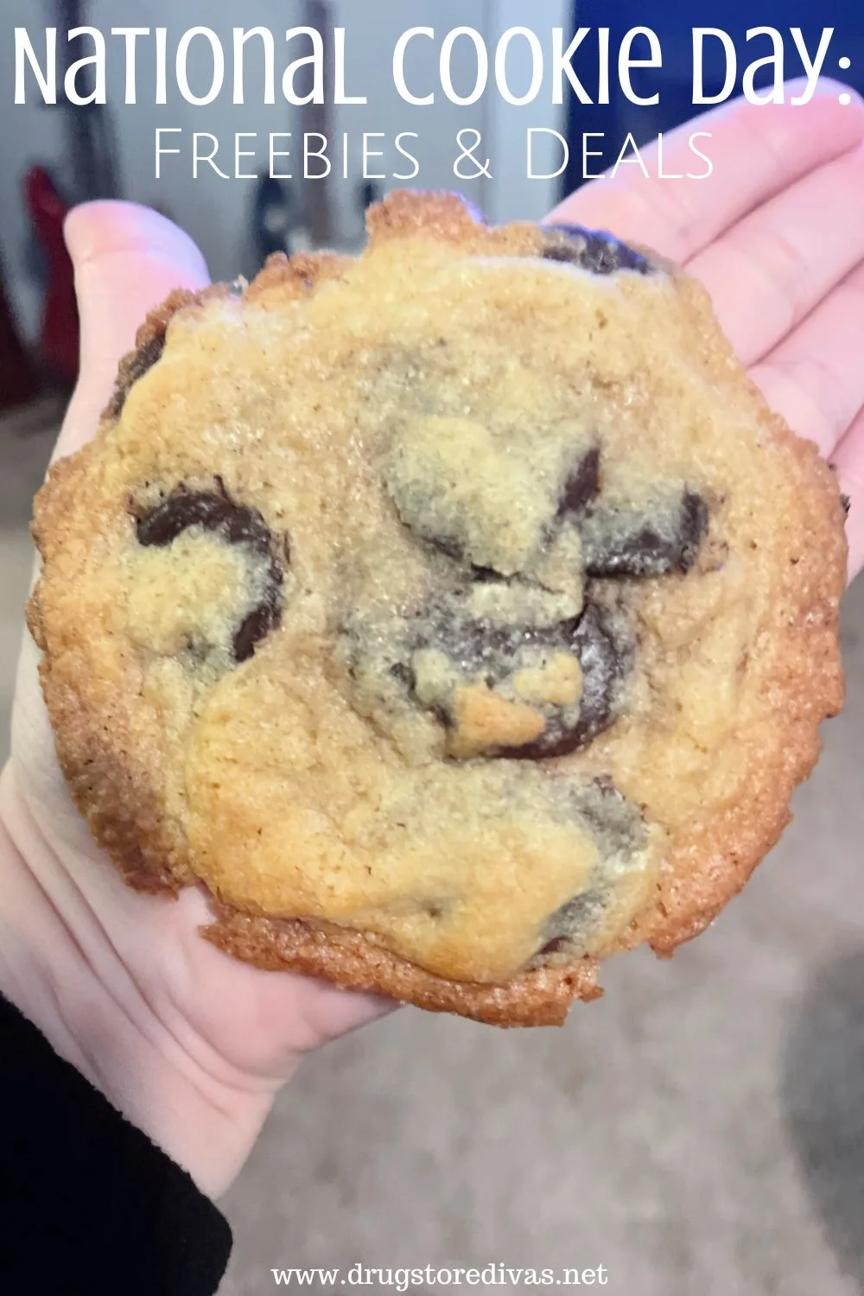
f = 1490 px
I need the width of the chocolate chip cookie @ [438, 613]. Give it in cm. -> roughly 10cm
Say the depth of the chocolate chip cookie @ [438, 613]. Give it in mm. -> roughly 183mm
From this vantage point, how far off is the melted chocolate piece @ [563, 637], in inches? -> roughly 7in
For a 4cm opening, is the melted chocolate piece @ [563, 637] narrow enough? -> yes
